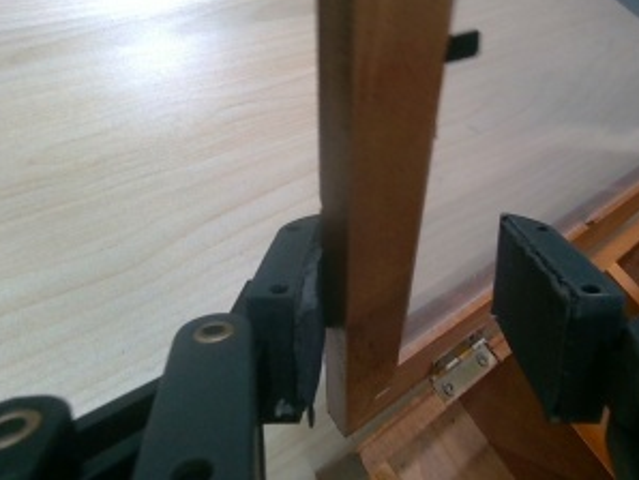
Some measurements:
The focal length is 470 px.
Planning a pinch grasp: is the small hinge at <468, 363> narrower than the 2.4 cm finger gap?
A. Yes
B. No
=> A. Yes
